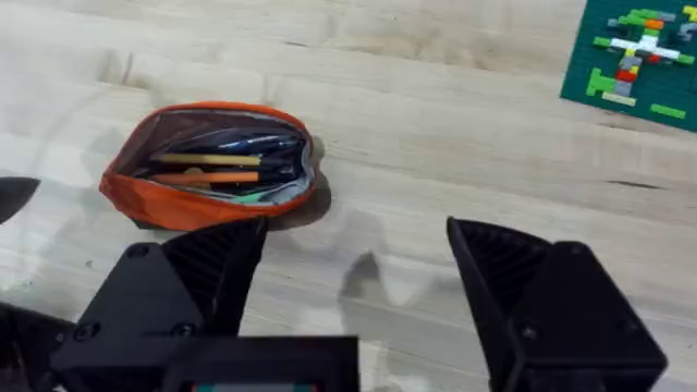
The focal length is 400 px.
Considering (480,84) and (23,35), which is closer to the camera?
(480,84)

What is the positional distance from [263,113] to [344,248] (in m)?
0.165

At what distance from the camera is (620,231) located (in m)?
0.400

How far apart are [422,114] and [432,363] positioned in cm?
26.4

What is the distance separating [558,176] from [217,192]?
14.25 inches

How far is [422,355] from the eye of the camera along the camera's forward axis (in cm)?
40.0

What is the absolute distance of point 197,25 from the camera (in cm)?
51.5

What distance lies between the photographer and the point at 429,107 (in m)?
0.452

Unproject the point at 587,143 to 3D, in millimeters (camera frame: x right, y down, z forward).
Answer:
(248, -50, 422)

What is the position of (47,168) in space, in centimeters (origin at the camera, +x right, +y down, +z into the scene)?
(-38.4, -2.8, 49.9)

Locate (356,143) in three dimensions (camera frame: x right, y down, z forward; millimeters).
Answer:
(4, -54, 455)

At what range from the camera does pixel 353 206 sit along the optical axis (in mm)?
440

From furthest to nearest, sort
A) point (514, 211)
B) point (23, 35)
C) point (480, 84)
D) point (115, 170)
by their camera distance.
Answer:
1. point (23, 35)
2. point (480, 84)
3. point (514, 211)
4. point (115, 170)

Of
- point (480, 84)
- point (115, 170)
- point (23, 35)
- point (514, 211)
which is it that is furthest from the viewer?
point (23, 35)

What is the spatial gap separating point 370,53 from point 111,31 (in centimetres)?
35.1

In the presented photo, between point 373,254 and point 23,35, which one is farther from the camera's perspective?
point 23,35

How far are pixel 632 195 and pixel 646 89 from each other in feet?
0.377

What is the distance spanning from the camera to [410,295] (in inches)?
16.27

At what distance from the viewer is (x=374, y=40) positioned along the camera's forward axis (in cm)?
47.8

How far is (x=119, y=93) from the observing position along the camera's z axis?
0.509 meters

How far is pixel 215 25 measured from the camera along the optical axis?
0.512 meters

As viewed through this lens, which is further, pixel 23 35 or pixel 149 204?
pixel 23 35

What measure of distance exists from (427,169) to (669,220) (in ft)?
0.798
